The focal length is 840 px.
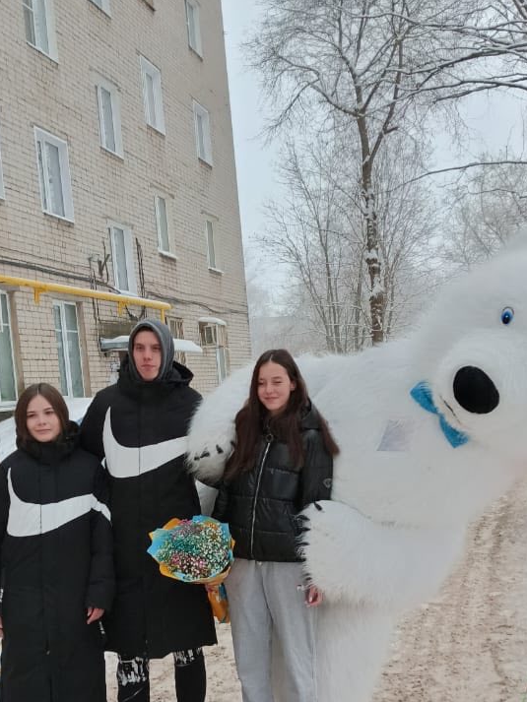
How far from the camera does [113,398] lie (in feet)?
11.5

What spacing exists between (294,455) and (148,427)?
62cm

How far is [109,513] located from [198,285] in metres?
14.7

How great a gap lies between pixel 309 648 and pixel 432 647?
6.46 feet

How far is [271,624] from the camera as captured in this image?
130 inches

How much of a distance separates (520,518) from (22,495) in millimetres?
6649

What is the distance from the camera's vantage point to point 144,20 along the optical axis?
16888 millimetres

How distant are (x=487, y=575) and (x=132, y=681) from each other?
3891 millimetres

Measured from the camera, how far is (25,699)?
3.14 metres

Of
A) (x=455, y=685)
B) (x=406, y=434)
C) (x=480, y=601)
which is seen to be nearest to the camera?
(x=406, y=434)

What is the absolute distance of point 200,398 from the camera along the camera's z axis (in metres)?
3.62

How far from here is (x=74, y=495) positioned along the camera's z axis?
334 centimetres

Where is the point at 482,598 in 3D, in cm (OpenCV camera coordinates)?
(156, 177, 589)

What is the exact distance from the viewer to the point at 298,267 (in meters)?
27.8

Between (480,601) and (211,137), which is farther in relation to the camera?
(211,137)

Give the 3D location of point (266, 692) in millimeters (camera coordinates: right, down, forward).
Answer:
(12, 1375, 3263)

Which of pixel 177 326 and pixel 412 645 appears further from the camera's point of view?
pixel 177 326

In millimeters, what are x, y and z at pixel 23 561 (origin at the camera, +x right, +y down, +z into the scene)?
(-958, 839, 3261)

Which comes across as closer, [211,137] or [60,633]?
[60,633]

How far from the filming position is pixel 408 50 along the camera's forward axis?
11.8m

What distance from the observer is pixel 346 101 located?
18.9 meters

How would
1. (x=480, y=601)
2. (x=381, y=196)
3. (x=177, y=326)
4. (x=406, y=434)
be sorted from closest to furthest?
(x=406, y=434) < (x=480, y=601) < (x=177, y=326) < (x=381, y=196)

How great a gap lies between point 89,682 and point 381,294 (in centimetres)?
1586
